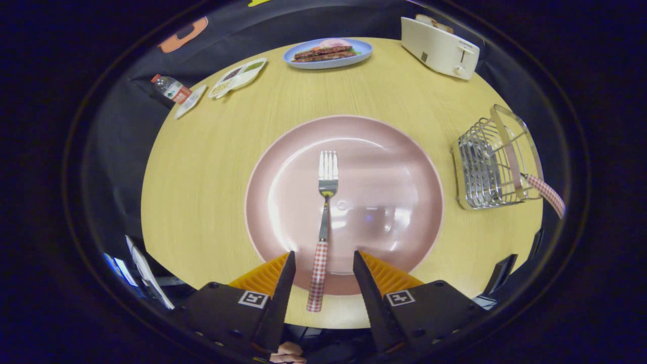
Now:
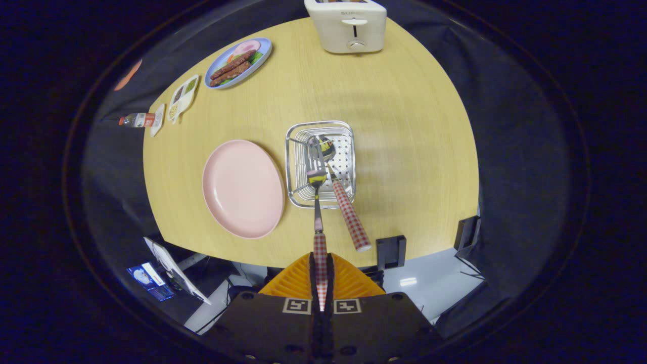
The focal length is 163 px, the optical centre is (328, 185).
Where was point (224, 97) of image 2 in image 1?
[312, 77]
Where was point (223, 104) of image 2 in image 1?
[312, 83]
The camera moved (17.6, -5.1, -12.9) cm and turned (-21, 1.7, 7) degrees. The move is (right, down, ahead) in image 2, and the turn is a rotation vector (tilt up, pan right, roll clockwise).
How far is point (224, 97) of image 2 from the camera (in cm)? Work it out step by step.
Same point in image 1: (312, 77)
Lens distortion: too large to triangulate
Depth by eye ≈ 26.2 cm
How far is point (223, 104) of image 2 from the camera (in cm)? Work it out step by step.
Same point in image 1: (312, 83)
Lens distortion: too large to triangulate
Depth by eye ≈ 26.6 cm
